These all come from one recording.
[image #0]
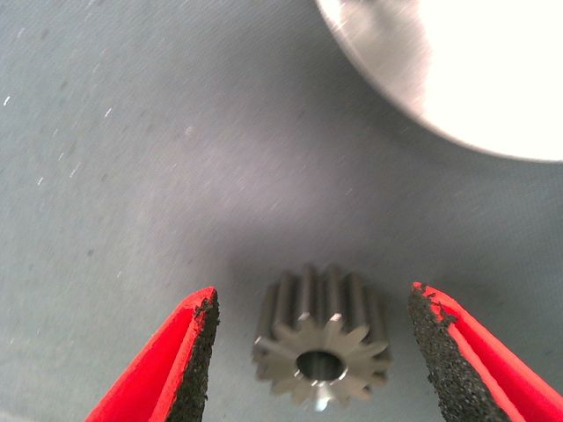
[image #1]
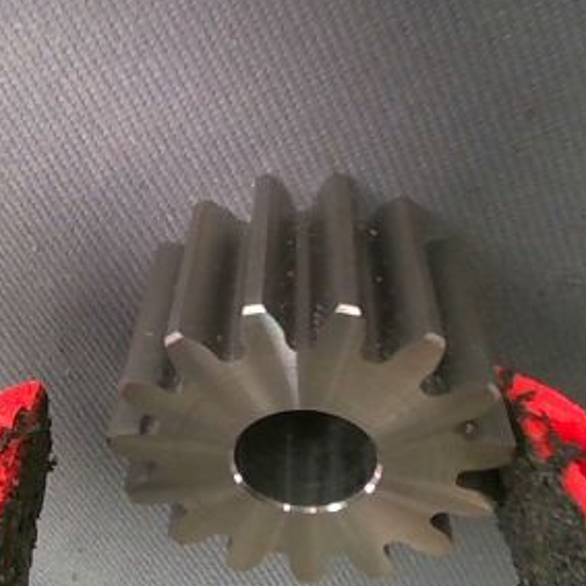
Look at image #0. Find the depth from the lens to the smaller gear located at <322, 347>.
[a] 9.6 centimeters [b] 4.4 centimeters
a
